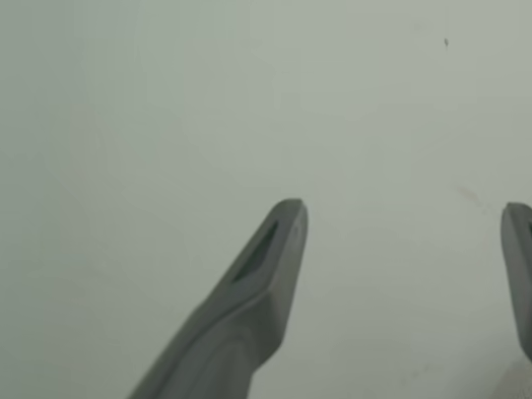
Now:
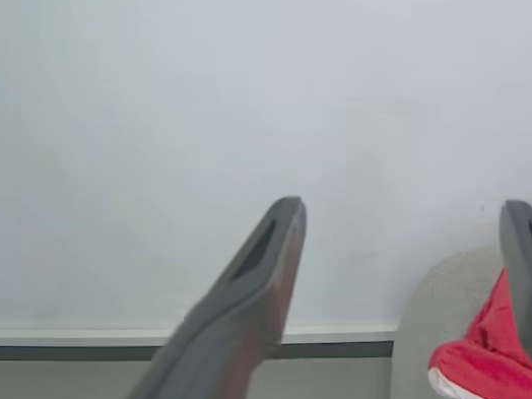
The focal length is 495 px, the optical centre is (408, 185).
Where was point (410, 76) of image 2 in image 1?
[478, 159]
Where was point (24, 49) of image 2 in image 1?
[87, 143]
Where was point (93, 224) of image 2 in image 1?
[126, 338]
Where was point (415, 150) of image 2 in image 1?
[483, 240]
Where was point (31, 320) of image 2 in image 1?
out of view
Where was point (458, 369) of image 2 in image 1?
out of view
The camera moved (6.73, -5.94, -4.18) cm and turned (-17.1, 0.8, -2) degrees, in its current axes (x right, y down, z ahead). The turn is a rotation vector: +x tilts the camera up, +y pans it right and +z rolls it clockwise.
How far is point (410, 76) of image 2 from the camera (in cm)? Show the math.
Same point in image 1: (478, 159)
Lens distortion: small
Corrected for the turn = (478, 159) rotated by (17.1, -0.8, 2) degrees = (479, 7)
Parallax in x = 479 - 410 = 69 px
Pixels from centre = 479 - 408 = 71 px
Depth = (focal length × move right - pixels from centre × move ahead) / parallax = (495 × 6.73 - 71 × (-4.18)) / 69 = (3331.35 - (-296.78)) / 69 = 3628.13 / 69 = 52.6 cm
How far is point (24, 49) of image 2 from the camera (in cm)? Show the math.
Same point in image 1: (87, 143)
Lens distortion: too large to triangulate
Depth ≈ 50.7 cm
